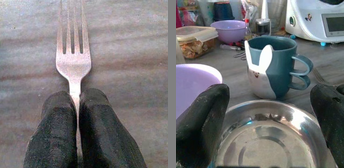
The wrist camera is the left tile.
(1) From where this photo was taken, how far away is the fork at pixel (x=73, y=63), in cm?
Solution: 12.1cm.
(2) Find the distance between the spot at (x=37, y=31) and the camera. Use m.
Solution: 0.144m.
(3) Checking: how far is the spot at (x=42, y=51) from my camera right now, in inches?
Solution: 5.2in.
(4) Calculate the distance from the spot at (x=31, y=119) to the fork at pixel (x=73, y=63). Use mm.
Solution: 44mm.
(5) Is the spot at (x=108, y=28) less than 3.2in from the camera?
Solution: No.
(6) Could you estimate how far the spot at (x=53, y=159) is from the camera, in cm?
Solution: 5.5cm.
